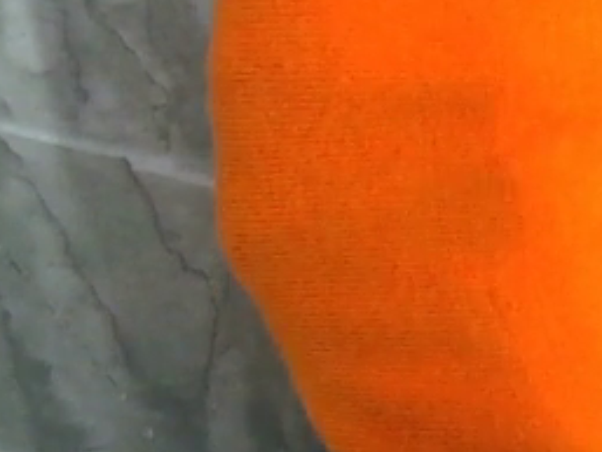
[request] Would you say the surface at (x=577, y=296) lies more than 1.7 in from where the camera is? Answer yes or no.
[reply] yes
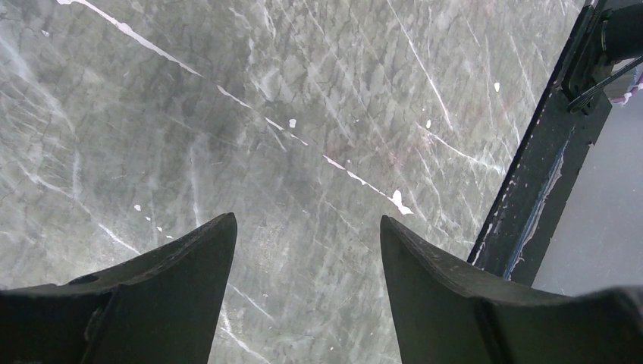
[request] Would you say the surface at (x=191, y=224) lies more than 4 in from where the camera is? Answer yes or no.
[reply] yes
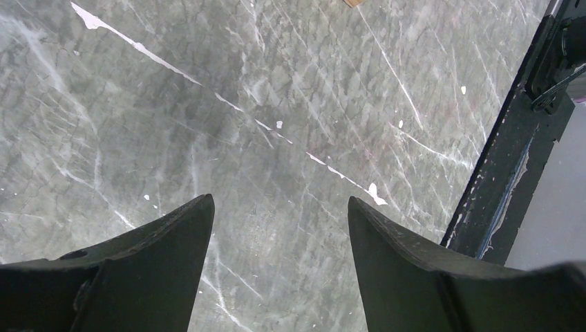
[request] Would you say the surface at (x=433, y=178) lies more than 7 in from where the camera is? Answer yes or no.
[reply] yes
